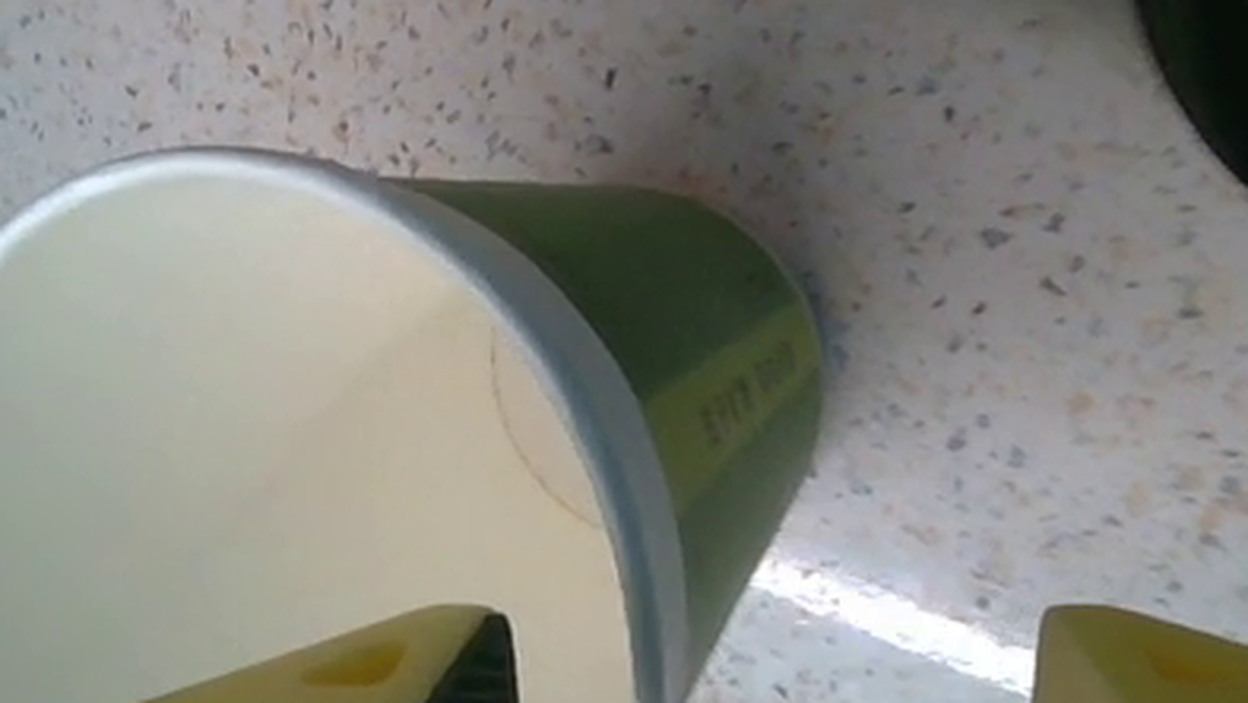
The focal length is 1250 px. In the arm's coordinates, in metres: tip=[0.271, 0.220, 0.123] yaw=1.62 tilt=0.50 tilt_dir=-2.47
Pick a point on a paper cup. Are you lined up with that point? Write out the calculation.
Paper cup: pixel (242, 406)
Going straight down, the gripper lands at: (979, 373)
Error right in the picture ≈ -0.087 m
Error up in the picture ≈ 0.005 m (measured parallel to the ground, though from here the point appears below the landing spot)
Picture right, in the arm's axes = (cos(yaw), sin(yaw)) = (cos(1.62), sin(1.62)) = (-0.049, 0.999)
Picture up, in the arm's axes = (-sin(yaw), cos(yaw)) = (-0.999, -0.049)
Move = error right · picture right + error up · picture up = -0.087 · (-0.049, 0.999) + 0.005 · (-0.999, -0.049) = (-0.001, -0.087) m
New position = tip + move = (0.271, 0.220) + (-0.001, -0.087) = (0.270, 0.133) m
Distance to move = √((-0.001)² + (-0.087)²) = 0.087 m
Lined up (within 0.02 m)? 0.087 ≥ 0.02, so no
